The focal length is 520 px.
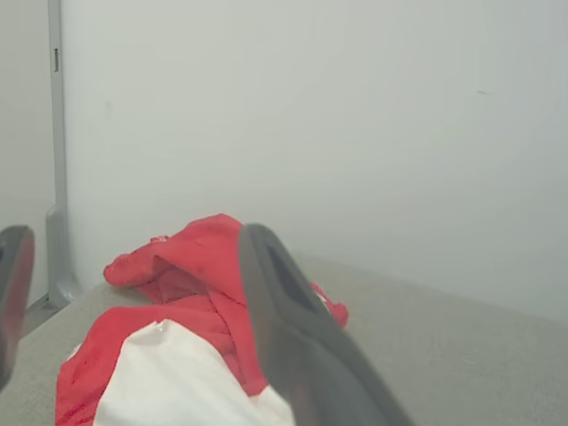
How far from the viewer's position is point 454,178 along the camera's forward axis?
0.688 meters

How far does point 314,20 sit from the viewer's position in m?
0.671

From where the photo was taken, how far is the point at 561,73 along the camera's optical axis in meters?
0.620

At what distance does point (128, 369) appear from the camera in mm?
288

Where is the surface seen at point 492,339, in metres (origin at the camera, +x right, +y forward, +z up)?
(0.158, 0.455, -0.099)

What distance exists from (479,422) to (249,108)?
0.496 meters

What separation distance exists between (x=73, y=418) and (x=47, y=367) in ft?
0.287

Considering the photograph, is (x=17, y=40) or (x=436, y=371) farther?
(x=17, y=40)

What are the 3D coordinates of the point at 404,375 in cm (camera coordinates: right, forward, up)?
(8.0, 39.3, -11.4)

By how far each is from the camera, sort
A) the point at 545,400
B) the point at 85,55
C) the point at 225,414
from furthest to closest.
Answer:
the point at 85,55 > the point at 545,400 > the point at 225,414

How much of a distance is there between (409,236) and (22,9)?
0.628 metres

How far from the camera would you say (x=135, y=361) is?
29.3 cm

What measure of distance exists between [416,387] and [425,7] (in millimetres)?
435

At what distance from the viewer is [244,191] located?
0.783m

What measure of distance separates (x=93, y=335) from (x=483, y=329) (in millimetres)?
316

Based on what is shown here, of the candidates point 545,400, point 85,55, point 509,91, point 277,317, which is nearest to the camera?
point 277,317

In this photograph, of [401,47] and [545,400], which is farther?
[401,47]

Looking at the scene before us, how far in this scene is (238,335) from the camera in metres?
0.329

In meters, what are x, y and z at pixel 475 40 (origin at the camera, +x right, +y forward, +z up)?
(0.204, 0.631, 0.191)

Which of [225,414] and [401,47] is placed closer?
[225,414]

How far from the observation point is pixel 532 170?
65.9cm

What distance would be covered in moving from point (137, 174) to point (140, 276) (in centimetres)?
43.9

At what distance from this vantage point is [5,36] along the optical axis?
2.202ft
